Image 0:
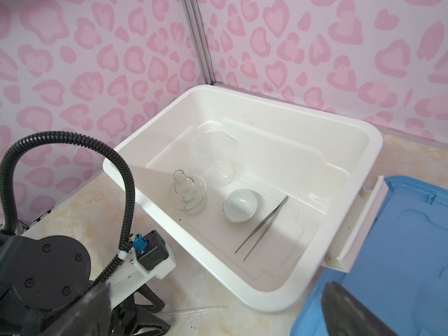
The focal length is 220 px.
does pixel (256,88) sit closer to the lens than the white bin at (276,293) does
No

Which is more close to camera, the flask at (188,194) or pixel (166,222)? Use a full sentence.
Comparing how far the flask at (188,194) and pixel (166,222) are from the camera, the nearer is pixel (166,222).

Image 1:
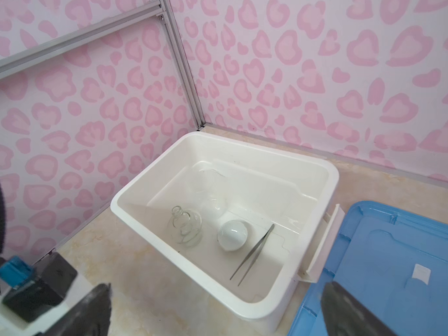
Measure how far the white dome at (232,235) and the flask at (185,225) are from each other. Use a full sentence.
From the white dome at (232,235) to the flask at (185,225) it is 102 mm.

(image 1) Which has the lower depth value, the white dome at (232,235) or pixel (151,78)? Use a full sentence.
Comparing the white dome at (232,235) with pixel (151,78), the nearer to the camera is the white dome at (232,235).

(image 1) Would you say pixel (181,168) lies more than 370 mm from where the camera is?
Yes

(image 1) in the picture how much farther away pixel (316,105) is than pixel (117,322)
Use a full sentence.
The distance from the camera to pixel (316,105) minus the distance to pixel (117,322) comes out to 168 mm.

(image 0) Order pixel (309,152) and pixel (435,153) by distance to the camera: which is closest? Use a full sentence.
Of pixel (309,152) and pixel (435,153), the shallower in depth is pixel (309,152).

